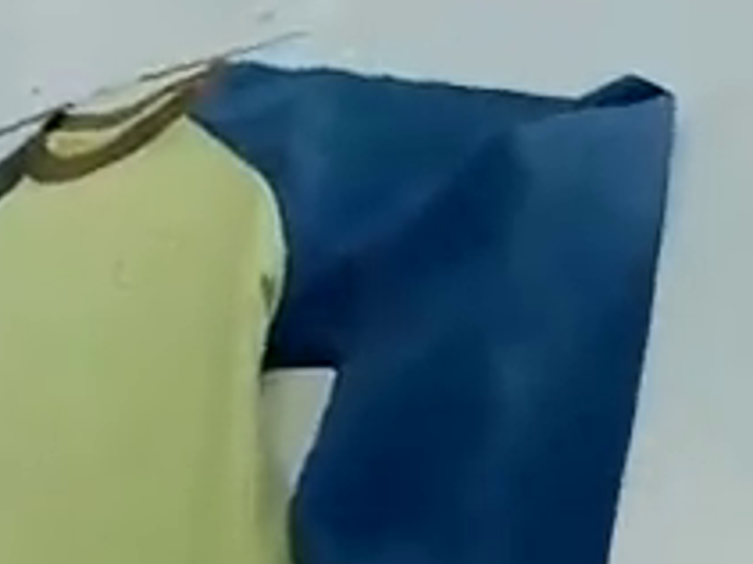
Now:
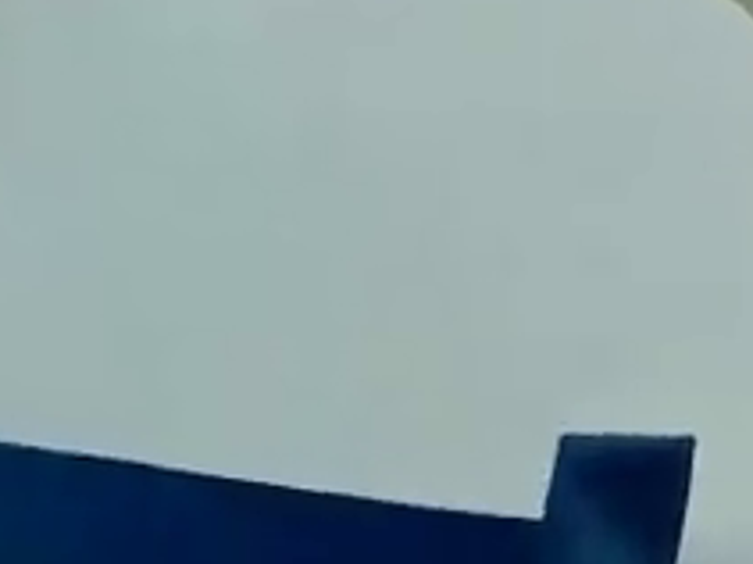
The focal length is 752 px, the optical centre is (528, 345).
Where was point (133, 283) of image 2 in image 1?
[645, 11]
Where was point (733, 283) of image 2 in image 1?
out of view
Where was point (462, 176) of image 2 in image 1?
out of view
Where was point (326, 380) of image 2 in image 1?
out of view
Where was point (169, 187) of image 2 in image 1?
out of view
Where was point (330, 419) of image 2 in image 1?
out of view
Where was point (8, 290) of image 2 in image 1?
[487, 3]
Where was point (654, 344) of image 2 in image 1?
out of view
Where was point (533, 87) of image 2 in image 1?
out of view
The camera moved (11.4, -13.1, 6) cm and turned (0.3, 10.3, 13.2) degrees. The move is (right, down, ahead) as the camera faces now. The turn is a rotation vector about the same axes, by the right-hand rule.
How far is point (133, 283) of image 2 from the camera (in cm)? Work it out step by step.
Match in image 1: (645, 11)
Lens distortion: too large to triangulate
Depth ≈ 26.4 cm
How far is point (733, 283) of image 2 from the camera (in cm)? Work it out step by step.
Match in image 1: out of view, so can't triangulate
Depth ≈ 21.3 cm
